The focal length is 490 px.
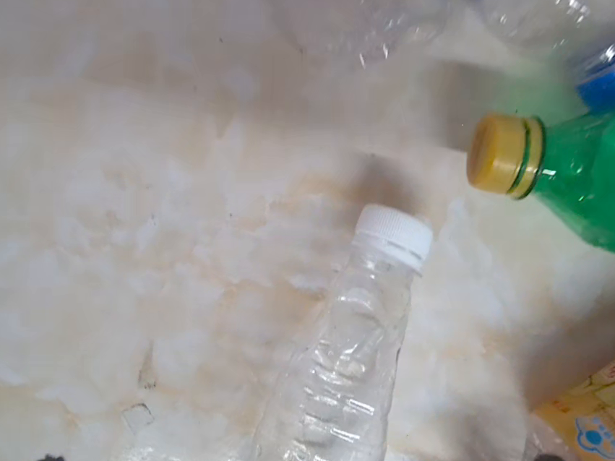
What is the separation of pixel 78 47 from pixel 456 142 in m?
0.18

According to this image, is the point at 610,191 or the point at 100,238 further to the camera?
the point at 100,238

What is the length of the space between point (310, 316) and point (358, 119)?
9.0cm

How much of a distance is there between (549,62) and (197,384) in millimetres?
218

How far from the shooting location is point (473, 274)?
0.23 m

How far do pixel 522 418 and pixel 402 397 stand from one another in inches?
2.28

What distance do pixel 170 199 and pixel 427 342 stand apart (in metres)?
0.14

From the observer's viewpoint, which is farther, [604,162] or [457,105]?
[457,105]

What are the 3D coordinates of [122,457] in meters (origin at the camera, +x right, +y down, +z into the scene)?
(-0.088, 0.100, 0.231)

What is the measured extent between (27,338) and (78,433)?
4.9 centimetres

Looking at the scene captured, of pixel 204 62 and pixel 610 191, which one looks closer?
pixel 610 191

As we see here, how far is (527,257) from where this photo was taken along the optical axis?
9.18 inches

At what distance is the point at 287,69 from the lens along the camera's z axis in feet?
0.74

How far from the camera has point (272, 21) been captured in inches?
8.78

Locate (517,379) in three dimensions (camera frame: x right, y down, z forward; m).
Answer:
(0.100, 0.066, 0.236)

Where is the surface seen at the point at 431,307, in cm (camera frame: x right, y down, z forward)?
(5.8, 3.3, 23.3)

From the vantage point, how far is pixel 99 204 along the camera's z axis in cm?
22.5

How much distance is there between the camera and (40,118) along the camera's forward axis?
0.727ft

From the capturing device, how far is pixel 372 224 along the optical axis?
20.2cm

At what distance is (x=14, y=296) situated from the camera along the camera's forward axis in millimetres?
225

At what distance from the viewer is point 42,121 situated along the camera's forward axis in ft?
0.73
